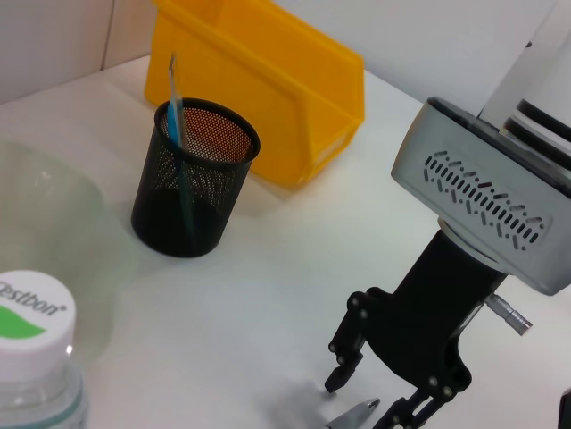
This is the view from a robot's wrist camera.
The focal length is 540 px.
How long is the pen holder please in centimeters? -> 12.9 centimeters end to end.
Does the pen holder fit in 3 centimeters of space side to side? (Y/N) -> N
How far is the bottle cap from me, looking through this camera in centimeters? -> Looks like 18.9 centimeters.
How much is the distance from the bottle cap at pixel (31, 313) to the pen holder at pixel (192, 179) in centimeters? -> Estimated: 22.0 centimeters.
